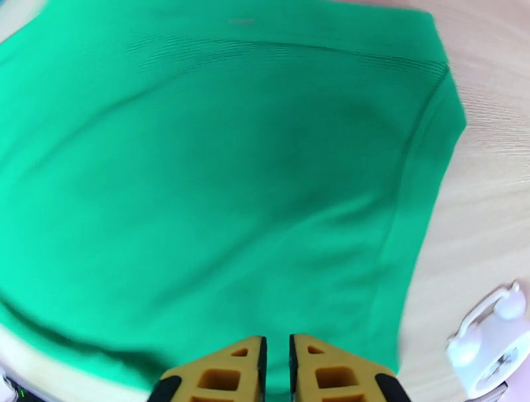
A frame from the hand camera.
Where do I need to move, side to side and up and down, to be pointing at the green fabric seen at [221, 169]?
(A) left 0.03 meters and down 0.04 meters
(B) right 0.03 meters and up 0.04 meters
(C) right 0.03 meters and down 0.04 meters
(D) left 0.03 meters and up 0.04 meters
D
Would the green fabric remain out ahead of the end effector after it moves 0.08 meters forward?
(A) Yes
(B) No
B
